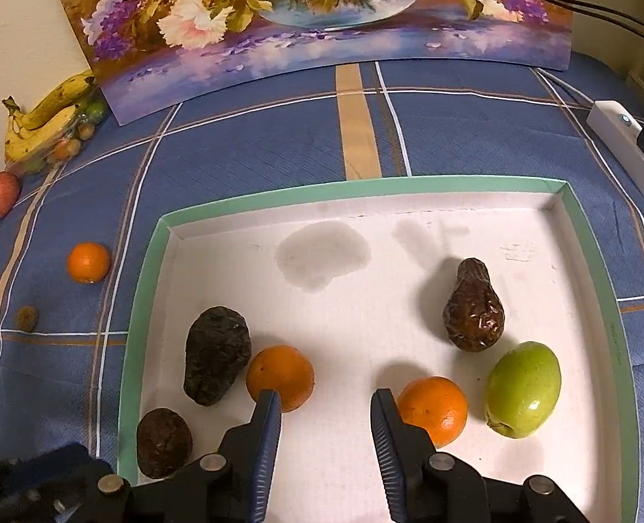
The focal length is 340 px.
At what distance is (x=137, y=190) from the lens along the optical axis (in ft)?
0.961

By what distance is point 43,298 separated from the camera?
25.9 cm

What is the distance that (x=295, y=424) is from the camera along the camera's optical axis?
17.0 centimetres

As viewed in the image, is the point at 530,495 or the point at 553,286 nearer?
the point at 530,495

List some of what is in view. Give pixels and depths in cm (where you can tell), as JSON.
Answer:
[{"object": "small brown fruit", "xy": [27, 317]}, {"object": "flower painting", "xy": [323, 3]}, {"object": "green apple", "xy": [523, 387], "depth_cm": 12.6}, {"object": "power strip", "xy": [634, 158]}]

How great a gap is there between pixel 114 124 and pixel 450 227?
461mm

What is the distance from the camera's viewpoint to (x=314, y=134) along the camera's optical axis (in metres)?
0.274

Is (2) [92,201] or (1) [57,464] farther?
(2) [92,201]

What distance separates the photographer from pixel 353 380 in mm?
177

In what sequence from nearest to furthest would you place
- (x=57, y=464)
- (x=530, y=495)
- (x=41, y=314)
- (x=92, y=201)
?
(x=530, y=495) → (x=57, y=464) → (x=41, y=314) → (x=92, y=201)

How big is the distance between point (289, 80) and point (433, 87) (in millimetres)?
153

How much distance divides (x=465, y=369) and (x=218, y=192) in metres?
0.221

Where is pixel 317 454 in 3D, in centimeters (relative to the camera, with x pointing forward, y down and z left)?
(15.9, 10.2, 0.2)

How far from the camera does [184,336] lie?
0.208 metres

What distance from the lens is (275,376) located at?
0.158 metres

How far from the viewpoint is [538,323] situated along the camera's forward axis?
0.567 ft

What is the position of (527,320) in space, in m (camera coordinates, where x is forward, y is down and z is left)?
(0.175, 0.031, -0.123)

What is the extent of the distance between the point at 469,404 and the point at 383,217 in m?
0.131
